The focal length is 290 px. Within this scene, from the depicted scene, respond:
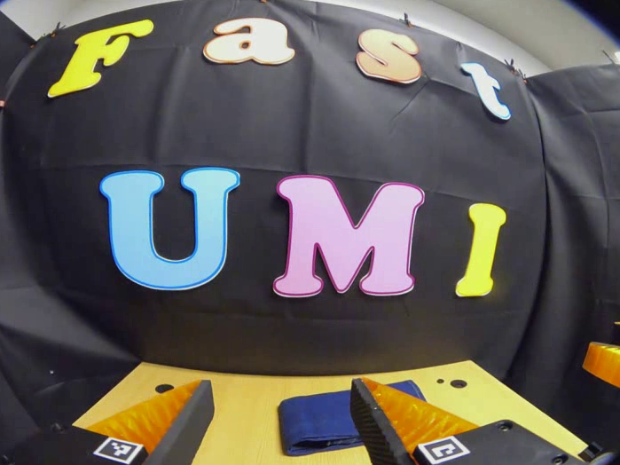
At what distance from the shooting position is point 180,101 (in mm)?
577

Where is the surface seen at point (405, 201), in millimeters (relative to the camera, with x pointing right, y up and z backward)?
(231, 86, -653)

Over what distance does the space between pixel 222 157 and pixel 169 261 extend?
0.977 ft

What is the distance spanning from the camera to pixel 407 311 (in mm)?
693

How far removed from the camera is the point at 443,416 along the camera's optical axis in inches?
3.48

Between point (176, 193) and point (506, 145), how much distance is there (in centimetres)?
95.7

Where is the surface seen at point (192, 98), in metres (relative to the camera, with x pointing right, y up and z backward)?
(-0.277, 0.380, -0.582)

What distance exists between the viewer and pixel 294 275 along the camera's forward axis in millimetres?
637

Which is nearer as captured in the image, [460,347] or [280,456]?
[280,456]

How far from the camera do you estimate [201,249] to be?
605 millimetres

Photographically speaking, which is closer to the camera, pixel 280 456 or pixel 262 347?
pixel 280 456

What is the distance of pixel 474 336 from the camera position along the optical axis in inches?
29.12

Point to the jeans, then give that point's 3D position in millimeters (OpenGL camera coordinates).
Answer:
(316, 421), at (25, -461, -489)

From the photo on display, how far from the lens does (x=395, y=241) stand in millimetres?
658

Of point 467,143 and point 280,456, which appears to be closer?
point 280,456

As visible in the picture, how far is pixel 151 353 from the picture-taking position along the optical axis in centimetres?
63.9

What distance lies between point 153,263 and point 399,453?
66.3 centimetres

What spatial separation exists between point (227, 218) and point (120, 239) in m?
0.28
